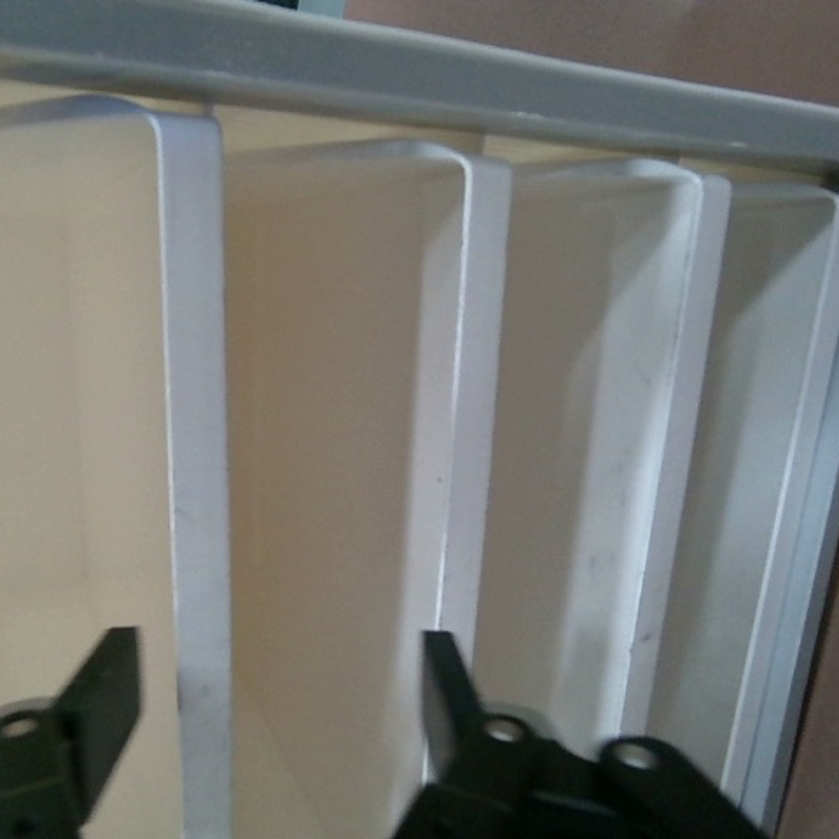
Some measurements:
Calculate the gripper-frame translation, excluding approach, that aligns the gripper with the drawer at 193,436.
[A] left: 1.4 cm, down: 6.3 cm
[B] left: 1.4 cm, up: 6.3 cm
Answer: B
